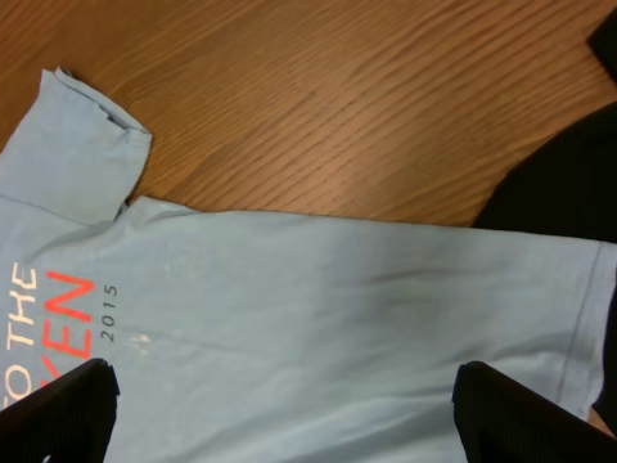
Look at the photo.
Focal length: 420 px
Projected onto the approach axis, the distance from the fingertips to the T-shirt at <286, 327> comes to 0.242 m.
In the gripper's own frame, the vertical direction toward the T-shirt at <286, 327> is down.
